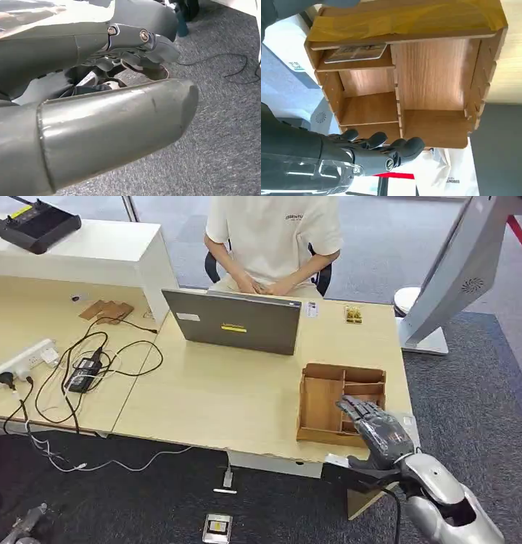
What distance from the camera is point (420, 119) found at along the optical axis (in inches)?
11.32

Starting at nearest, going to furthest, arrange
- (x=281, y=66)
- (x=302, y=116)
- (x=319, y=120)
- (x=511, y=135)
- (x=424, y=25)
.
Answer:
(x=424, y=25) < (x=511, y=135) < (x=319, y=120) < (x=281, y=66) < (x=302, y=116)

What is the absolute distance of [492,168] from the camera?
0.33 metres

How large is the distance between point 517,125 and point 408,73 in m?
0.28

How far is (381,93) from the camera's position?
0.930 ft

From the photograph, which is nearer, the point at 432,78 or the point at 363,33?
the point at 363,33

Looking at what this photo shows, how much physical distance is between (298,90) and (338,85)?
2.12m

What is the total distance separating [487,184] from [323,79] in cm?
32.2

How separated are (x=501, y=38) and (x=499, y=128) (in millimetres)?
272

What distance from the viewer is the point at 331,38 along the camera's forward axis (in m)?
0.20

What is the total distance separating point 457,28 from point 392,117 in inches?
5.55

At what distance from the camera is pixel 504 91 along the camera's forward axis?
37.0 centimetres

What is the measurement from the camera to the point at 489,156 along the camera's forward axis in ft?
1.13

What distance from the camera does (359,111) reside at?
0.28 metres

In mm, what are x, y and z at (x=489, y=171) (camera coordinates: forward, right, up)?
(328, 175, -133)

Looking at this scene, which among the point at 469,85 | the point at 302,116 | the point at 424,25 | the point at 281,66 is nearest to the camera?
the point at 424,25

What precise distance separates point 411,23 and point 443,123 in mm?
161

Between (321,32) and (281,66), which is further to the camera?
(281,66)

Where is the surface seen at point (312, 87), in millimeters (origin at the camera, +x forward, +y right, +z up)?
(2010, -933, 123)

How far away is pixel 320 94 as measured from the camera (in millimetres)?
2143

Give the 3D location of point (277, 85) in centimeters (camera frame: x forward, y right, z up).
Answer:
(205.1, -140.3, 14.8)

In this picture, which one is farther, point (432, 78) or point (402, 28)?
point (432, 78)

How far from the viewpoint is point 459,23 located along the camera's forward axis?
177 millimetres
